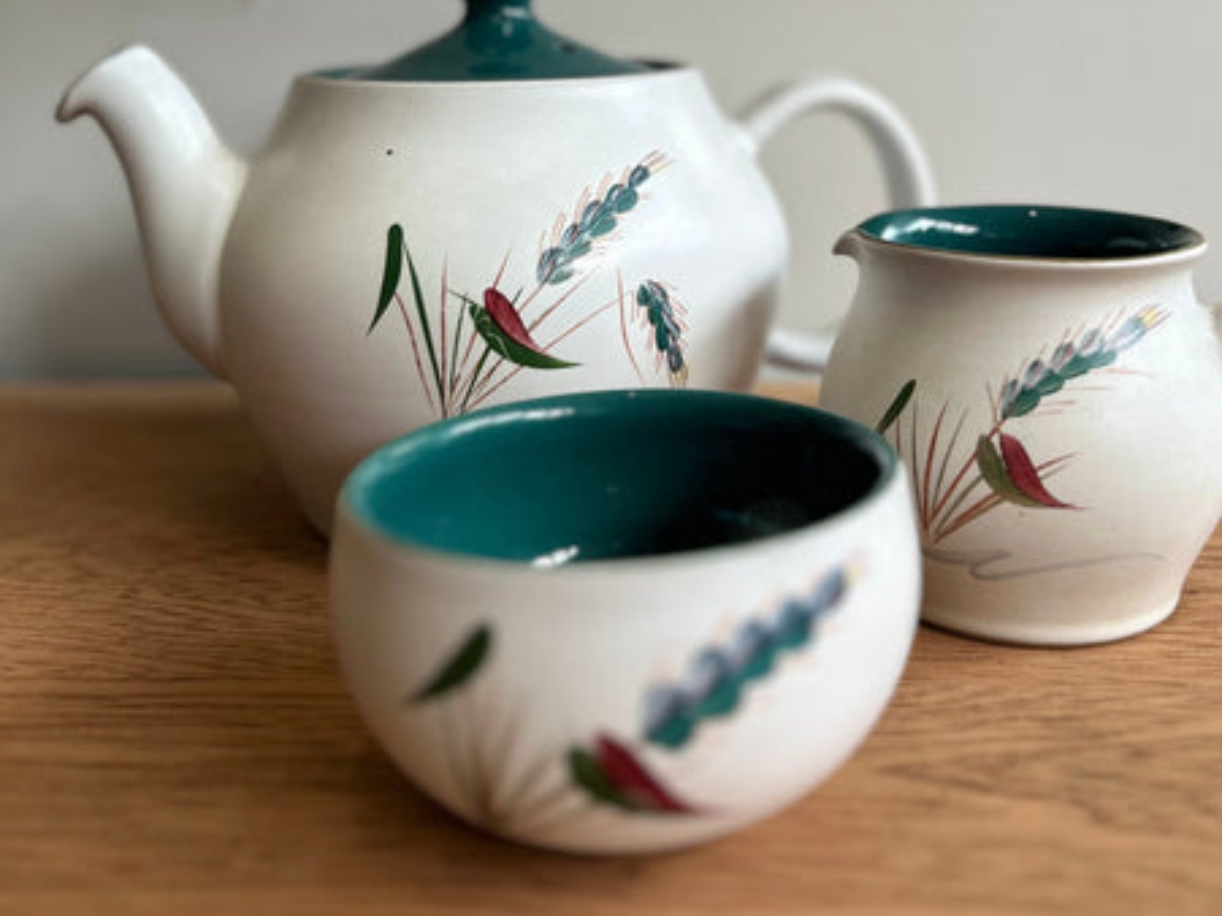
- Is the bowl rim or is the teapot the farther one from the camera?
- the teapot
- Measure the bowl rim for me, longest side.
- 118 millimetres
